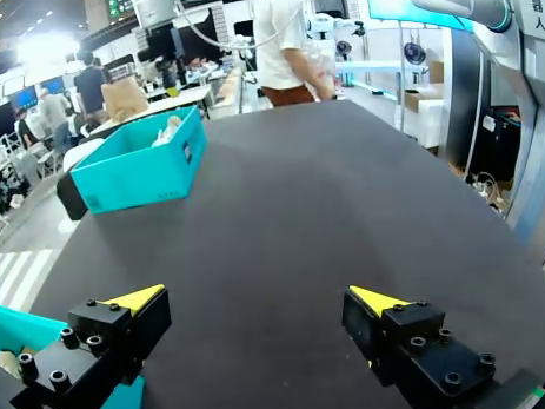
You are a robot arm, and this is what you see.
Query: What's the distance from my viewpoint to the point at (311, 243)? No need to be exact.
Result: 39 centimeters.
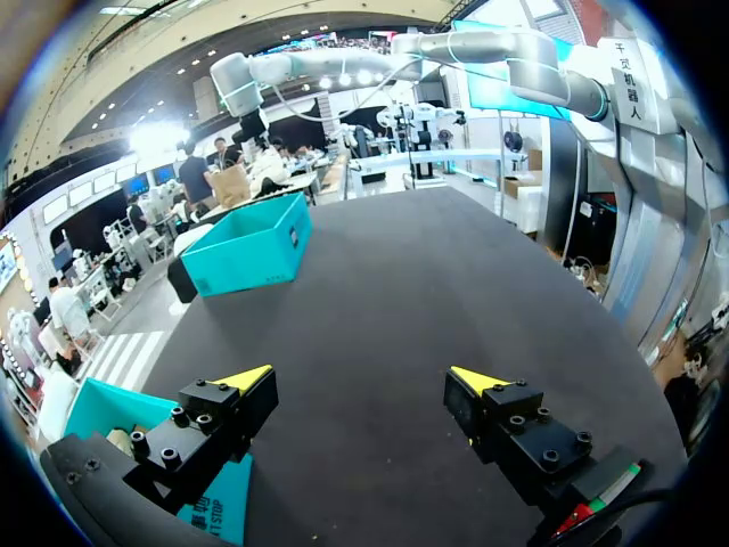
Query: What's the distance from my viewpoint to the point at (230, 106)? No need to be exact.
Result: 45 centimeters.
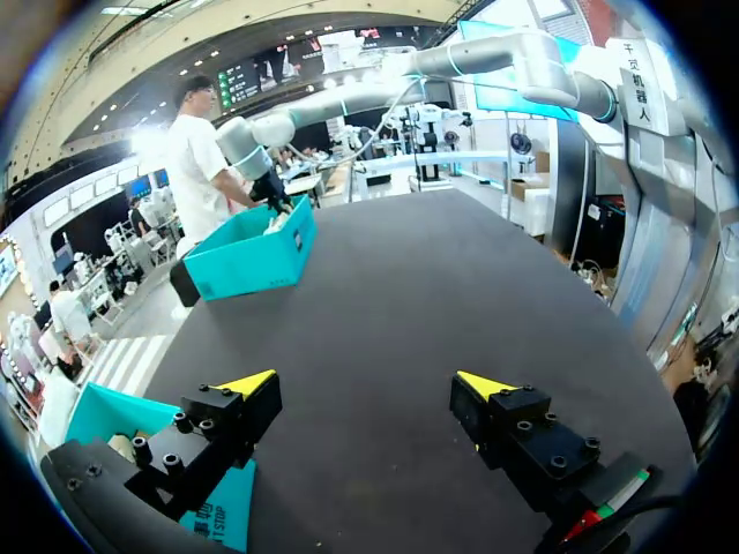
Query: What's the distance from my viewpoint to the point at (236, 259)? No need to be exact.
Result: 52 centimeters.
